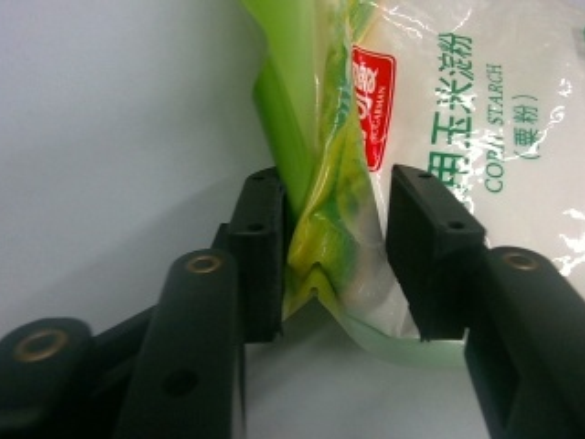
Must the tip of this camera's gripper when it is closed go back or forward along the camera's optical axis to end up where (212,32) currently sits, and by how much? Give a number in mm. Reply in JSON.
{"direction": "forward", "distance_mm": 22}

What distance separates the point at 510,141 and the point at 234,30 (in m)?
0.092

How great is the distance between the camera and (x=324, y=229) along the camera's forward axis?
0.292 feet

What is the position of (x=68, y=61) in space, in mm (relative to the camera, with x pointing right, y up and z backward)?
(-62, 44, -113)

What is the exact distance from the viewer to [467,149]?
10.0 cm

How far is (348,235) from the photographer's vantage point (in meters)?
0.090

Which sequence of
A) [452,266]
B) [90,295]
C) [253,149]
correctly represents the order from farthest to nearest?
[253,149] > [90,295] > [452,266]

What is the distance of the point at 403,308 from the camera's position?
92 millimetres

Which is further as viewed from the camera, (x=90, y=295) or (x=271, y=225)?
(x=90, y=295)

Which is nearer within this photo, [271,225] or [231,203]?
[271,225]

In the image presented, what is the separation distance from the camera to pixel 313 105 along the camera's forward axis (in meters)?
0.094

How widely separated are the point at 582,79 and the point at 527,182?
40 mm

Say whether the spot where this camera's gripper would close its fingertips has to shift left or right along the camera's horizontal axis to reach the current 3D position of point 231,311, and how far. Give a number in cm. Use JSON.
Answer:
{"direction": "left", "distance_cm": 1.9}

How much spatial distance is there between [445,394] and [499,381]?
0.203ft

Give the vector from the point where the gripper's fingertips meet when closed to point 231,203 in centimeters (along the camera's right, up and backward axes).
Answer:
(-2.8, 0.0, -0.7)

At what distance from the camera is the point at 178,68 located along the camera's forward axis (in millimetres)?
122

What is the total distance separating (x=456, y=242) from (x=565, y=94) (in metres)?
0.071

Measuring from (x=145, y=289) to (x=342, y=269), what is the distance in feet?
0.165

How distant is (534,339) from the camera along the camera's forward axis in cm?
5.3

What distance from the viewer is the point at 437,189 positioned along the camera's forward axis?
84 millimetres

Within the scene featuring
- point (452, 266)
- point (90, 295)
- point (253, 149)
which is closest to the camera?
point (452, 266)

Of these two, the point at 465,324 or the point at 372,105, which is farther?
the point at 372,105

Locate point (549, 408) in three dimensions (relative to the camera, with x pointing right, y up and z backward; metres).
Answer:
(0.032, -0.024, -0.048)

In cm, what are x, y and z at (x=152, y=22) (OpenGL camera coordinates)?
(-4.3, 6.1, -12.4)

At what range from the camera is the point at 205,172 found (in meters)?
0.114

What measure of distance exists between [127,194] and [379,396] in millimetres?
88

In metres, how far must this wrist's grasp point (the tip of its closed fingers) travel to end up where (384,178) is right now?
0.017
